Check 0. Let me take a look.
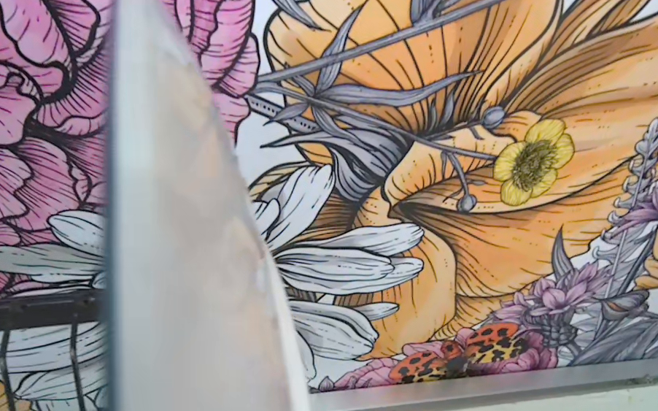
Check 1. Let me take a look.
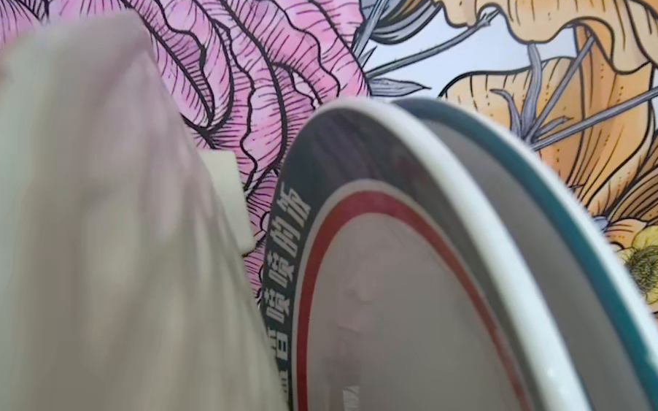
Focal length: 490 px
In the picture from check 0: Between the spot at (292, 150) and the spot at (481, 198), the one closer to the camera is the spot at (292, 150).
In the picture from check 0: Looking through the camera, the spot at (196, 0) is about 9.7 in away.
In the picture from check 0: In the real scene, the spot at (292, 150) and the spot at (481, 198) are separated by 5.7 in, point to point.
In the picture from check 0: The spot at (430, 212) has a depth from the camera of 14.0 in.
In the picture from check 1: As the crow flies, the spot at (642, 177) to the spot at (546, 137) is 2.9 in.
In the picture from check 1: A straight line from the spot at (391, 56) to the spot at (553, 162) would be 4.7 in long.
